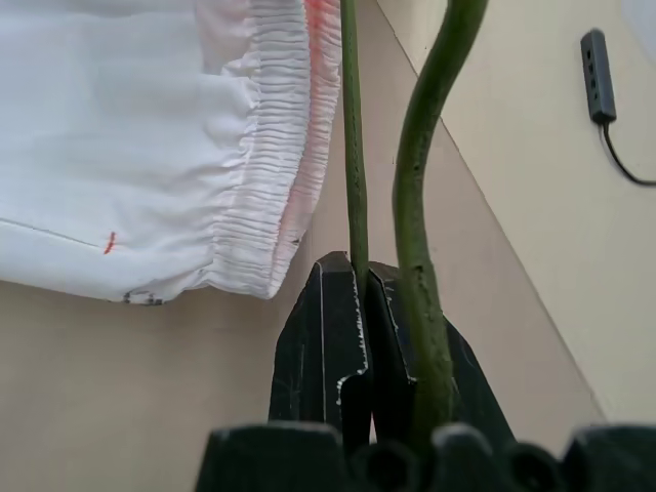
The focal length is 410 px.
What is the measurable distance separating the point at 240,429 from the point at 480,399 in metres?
0.034

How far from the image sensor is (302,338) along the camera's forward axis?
0.064m

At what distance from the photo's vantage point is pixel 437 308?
6.2cm

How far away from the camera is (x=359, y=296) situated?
0.228 ft

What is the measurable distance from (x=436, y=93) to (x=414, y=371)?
3.9cm

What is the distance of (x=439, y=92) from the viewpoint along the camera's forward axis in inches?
2.18

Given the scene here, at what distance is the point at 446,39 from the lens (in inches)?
2.11

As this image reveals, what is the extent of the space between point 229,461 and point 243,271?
0.238 ft

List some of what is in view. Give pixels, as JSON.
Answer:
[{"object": "wire", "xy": [355, 155]}]

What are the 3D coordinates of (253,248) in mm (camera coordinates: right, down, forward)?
(-20, 1, 116)

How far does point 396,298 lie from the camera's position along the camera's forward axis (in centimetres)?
6.8

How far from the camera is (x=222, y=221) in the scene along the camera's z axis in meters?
0.118

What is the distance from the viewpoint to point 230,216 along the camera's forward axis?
0.388 ft

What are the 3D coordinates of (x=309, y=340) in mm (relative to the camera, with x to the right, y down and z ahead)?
(-2, 15, 63)
